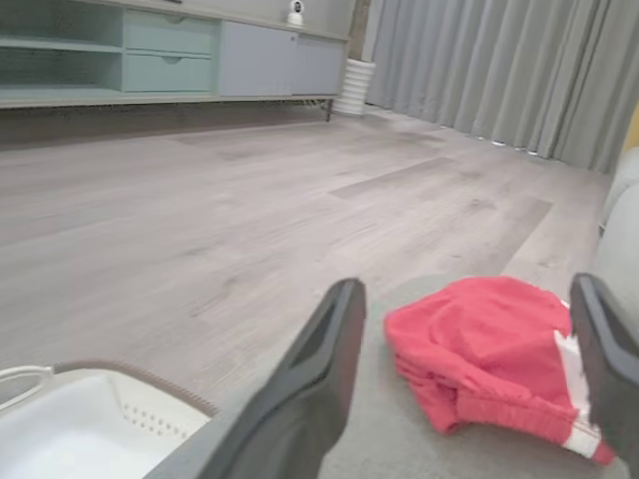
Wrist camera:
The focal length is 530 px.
Operator: How far is the spot at (107,362) from me, looking through this camera? A rough figure will do.
Robot: About 0.7 m.
Operator: Judging by depth only, is the spot at (521,294) nearer to the viewer than the spot at (235,153)? Return a boolean.
Robot: True
Operator: which is nearer, the spot at (142,293) or the spot at (61,219)
Robot: The spot at (142,293).
Operator: checking depth order, the spot at (221,129) or the spot at (300,112) nearer the camera?
Robot: The spot at (221,129).
